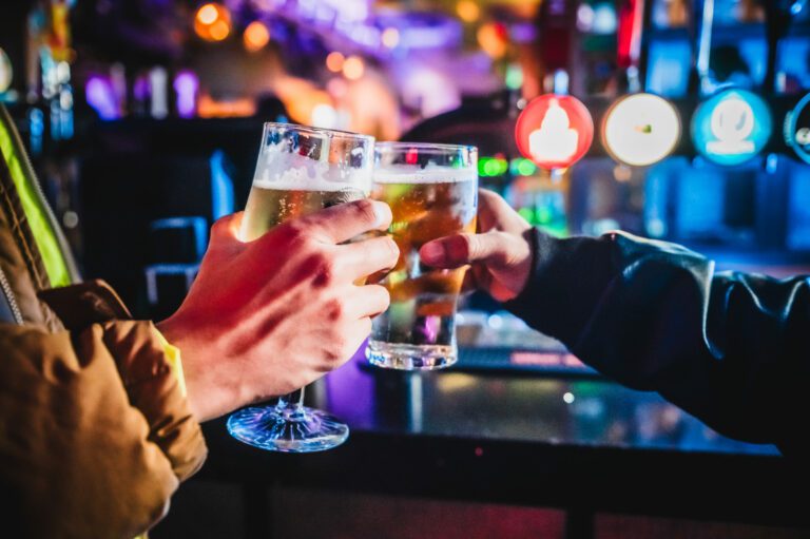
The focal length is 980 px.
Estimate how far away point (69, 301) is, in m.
0.497
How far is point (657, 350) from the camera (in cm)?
68.1
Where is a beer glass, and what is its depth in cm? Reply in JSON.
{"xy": [272, 203], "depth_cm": 56.0}
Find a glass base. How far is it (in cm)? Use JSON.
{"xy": [287, 428], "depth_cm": 60.6}
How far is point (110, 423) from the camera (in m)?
0.463
